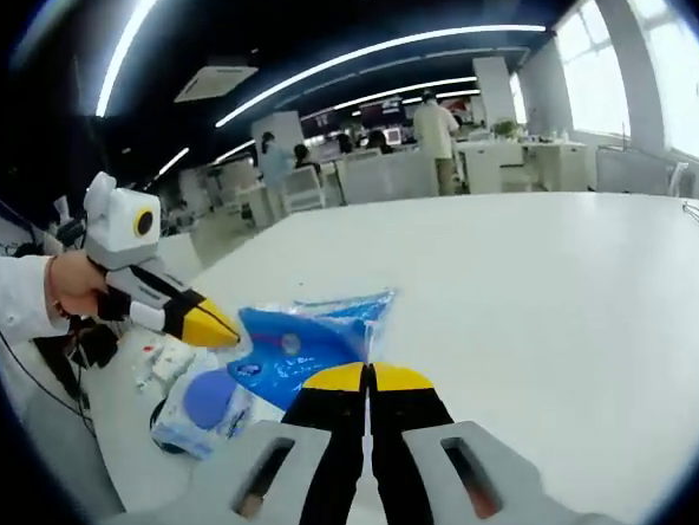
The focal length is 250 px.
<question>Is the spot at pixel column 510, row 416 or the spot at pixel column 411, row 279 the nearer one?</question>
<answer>The spot at pixel column 510, row 416</answer>
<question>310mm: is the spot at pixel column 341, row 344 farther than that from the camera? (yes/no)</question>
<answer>No</answer>
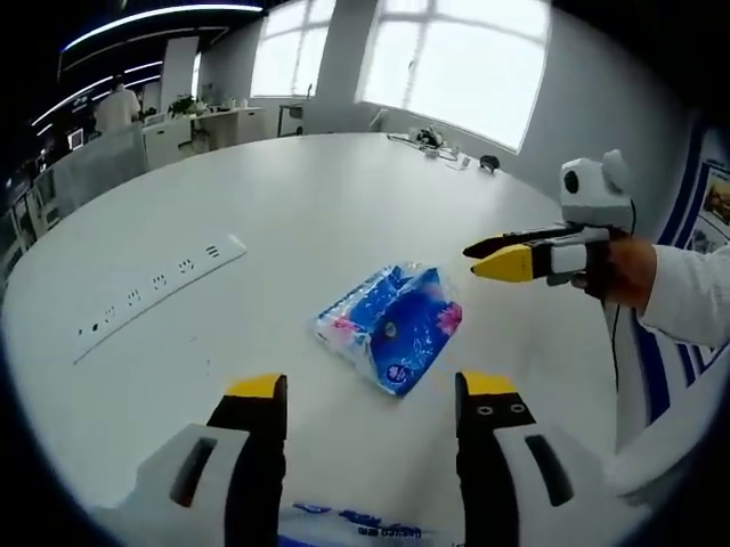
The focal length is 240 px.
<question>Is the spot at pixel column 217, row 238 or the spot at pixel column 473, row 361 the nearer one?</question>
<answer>The spot at pixel column 473, row 361</answer>
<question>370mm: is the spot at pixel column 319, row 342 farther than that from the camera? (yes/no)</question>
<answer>No</answer>
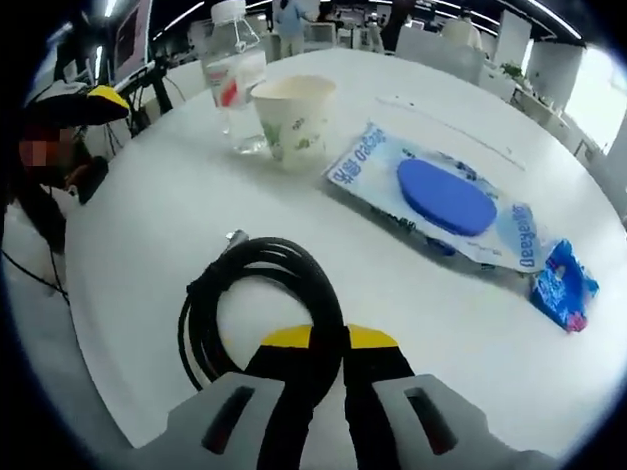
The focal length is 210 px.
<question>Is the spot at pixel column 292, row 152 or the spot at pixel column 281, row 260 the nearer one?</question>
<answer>The spot at pixel column 281, row 260</answer>
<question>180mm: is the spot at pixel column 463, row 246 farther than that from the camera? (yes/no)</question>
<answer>No</answer>
